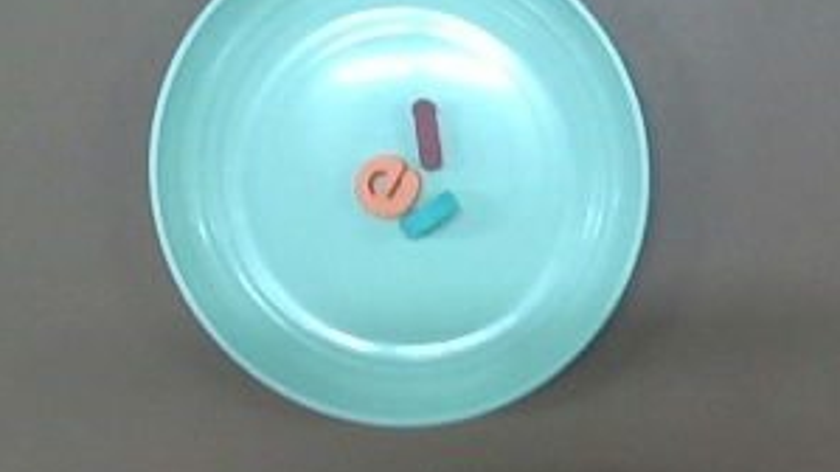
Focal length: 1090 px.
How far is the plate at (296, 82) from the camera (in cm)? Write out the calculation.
Actual size ≈ 19.6 cm
Opposite edges: (177, 284), (620, 62)
Size in pixels = √((620 - 177)² + (284 - 62)²) = 496 px
Distance from the camera = focal length × actual size / size in pixels = 1090 × 19.6 / 496 = 43.1 cm
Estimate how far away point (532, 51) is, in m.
0.433
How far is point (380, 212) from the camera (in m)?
0.445
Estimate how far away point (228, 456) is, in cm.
47.9
